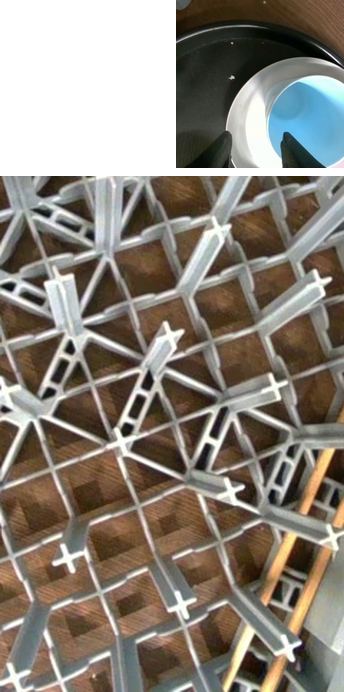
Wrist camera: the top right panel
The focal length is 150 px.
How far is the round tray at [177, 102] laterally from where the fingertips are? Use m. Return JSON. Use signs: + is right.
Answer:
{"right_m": -0.100}
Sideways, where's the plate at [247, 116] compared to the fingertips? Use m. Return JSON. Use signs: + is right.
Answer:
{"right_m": -0.011}
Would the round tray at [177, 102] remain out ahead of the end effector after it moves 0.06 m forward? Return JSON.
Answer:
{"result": true}
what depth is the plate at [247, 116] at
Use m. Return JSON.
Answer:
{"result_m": 0.198}
